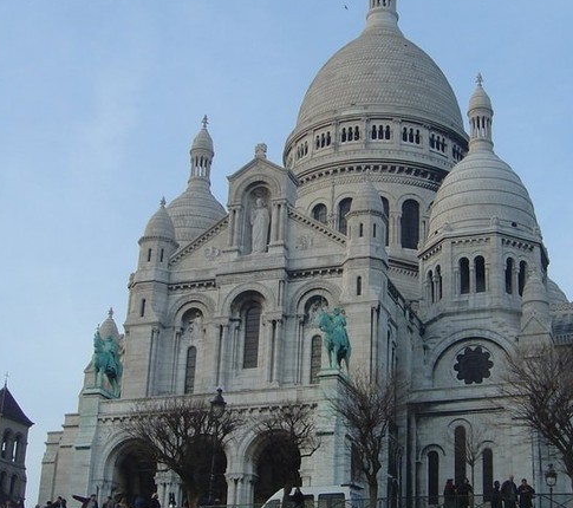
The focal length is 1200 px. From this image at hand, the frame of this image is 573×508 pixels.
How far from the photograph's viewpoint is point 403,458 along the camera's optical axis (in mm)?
65052

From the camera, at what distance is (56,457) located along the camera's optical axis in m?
79.5

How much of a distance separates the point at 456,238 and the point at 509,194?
482 centimetres

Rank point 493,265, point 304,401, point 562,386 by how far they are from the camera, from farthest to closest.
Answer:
point 493,265 → point 304,401 → point 562,386

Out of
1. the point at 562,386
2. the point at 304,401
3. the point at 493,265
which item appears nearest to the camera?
the point at 562,386

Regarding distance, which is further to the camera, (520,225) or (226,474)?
(520,225)

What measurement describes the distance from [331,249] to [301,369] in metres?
6.79

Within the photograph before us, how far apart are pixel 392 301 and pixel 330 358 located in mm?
10186

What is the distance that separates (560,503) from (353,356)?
14764mm

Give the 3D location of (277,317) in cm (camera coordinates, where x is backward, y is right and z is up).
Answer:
(-6371, -50, -336)

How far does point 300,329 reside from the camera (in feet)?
210

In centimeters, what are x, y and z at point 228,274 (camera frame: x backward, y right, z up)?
(-6588, -318, -113)

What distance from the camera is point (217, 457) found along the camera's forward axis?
57.3 meters

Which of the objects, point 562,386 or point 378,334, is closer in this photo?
point 562,386

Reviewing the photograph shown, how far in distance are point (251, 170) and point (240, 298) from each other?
7.75m

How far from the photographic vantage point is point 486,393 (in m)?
64.9

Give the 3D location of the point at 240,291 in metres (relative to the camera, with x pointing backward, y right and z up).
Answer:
(-65.32, -2.51, -2.02)

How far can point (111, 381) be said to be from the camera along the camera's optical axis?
2508 inches

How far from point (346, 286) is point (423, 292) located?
12896mm

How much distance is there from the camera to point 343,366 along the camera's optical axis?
193 feet

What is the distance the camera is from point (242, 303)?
215ft

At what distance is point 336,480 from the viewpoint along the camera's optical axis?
177 ft

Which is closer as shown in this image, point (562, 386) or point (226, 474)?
point (562, 386)
